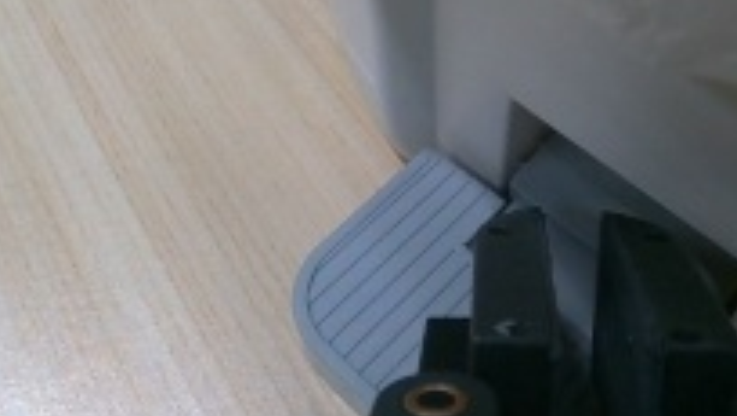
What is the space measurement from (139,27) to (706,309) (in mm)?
125

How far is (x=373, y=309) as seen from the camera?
0.114 metres

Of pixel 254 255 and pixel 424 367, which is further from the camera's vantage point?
pixel 254 255

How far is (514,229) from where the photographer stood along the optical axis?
0.091 meters

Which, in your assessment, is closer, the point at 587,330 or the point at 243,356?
the point at 587,330

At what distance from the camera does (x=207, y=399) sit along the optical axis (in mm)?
120

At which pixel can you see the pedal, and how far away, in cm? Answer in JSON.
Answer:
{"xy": [384, 276], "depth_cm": 11.6}

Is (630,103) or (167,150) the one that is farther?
(167,150)

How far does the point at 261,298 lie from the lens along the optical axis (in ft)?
0.421

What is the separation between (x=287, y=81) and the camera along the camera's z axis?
152mm

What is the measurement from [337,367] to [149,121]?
2.50 inches

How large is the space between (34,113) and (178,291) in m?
0.046

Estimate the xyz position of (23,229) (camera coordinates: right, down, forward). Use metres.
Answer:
(-0.055, 0.004, 0.137)

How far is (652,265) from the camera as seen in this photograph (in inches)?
3.17

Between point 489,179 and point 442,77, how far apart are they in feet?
0.055

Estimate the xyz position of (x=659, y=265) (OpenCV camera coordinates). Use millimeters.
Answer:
(31, 6, 80)

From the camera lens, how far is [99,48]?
15.8 cm

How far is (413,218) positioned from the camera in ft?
0.396
